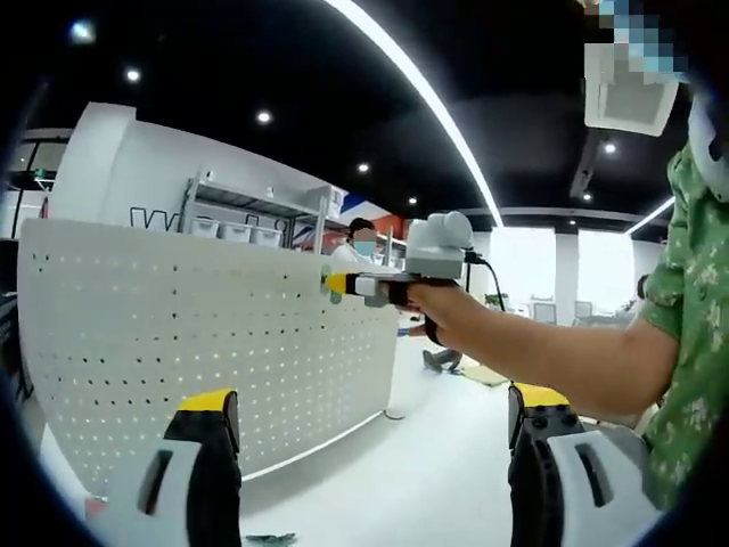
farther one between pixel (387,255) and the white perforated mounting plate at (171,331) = pixel (387,255)
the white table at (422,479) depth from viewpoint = 0.30 m
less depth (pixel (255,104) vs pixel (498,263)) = pixel (255,104)
